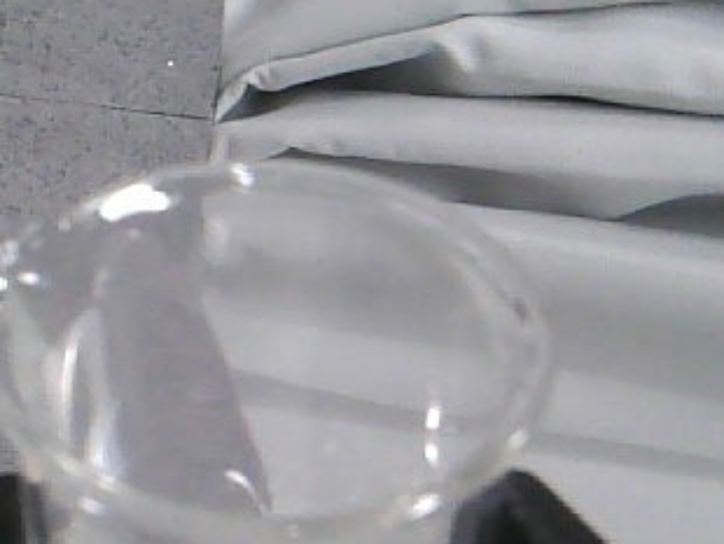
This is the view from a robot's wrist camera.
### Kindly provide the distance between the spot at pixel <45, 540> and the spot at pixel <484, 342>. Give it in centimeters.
8.7 cm

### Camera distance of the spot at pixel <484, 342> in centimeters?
17.4 cm

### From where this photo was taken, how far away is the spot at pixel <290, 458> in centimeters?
15.3 cm

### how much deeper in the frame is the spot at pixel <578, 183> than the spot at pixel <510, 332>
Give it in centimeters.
24.4 cm

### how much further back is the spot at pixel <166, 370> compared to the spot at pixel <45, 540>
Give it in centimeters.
3.5 cm

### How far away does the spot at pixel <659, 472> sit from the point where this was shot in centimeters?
56.9 cm

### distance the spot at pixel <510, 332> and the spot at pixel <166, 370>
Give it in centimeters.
14.9 cm

